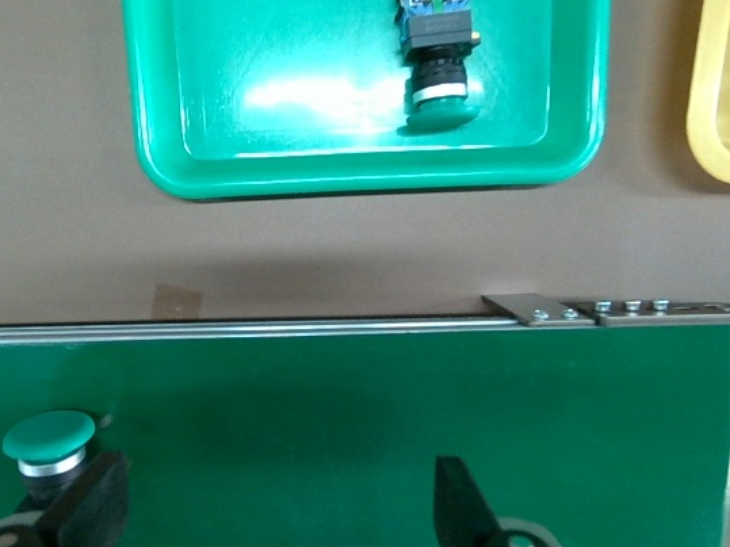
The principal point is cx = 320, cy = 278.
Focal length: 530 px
[request] From the spot where the gripper fingertips meet, where is the green button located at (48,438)? I want three numbers in cm, along the camera axes x forward, y left, z up.
[reply] 8.3, 11.9, -1.6
